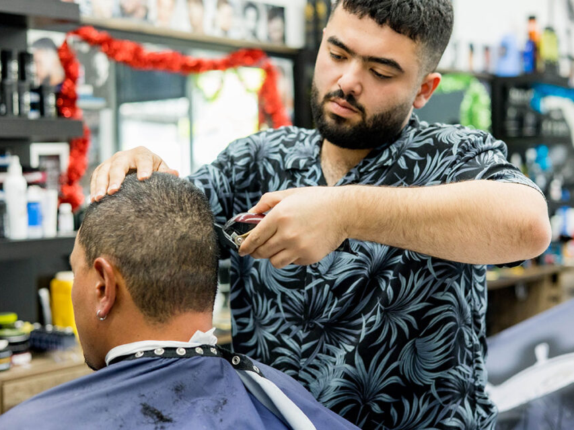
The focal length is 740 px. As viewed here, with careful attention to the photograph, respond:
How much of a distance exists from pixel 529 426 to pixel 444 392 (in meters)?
1.33

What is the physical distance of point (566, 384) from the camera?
2.76 metres

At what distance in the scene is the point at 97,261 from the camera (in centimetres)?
129

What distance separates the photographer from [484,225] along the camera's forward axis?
1302mm

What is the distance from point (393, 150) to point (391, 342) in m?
0.41

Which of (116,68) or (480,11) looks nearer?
(116,68)

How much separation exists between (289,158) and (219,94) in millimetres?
2458

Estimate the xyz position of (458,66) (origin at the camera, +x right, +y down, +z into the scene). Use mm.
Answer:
(1265, -1099, 5475)

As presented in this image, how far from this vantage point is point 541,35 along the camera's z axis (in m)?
5.71

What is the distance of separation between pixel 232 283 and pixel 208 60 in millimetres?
2501

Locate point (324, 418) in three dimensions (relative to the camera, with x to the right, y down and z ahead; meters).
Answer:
(0.07, 0.40, 1.44)

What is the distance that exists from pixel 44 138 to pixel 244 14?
1626mm

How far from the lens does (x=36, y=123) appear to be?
8.88 ft

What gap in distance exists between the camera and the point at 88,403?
1257mm

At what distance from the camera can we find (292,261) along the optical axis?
124 cm

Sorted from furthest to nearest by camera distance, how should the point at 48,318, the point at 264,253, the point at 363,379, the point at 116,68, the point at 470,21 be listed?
the point at 470,21 → the point at 116,68 → the point at 48,318 → the point at 363,379 → the point at 264,253

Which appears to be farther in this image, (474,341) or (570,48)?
(570,48)

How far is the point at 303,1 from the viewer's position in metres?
4.48

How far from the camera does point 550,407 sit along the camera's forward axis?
8.86ft

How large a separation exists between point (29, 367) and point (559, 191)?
170 inches

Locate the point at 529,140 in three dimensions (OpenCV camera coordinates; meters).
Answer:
(1.85, -0.57, 5.67)

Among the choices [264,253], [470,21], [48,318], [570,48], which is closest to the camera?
[264,253]

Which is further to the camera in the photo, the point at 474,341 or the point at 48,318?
the point at 48,318
